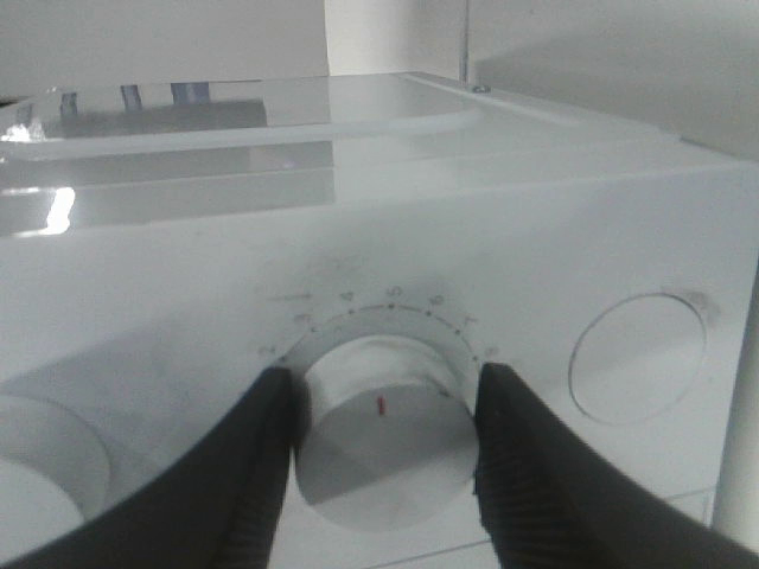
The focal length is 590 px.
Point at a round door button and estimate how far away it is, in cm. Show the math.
Location: (633, 359)
Opposite edges: (581, 409), (693, 308)
Size in the image = √((693 - 581)² + (409 - 308)²) = 151 px
Real size ≈ 3.5 cm
Depth = focal length · real size / size in the image = 590 · 3.5 / 151 = 13.7 cm
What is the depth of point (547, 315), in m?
0.130
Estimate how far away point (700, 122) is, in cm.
18.4
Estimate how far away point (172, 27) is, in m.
0.868
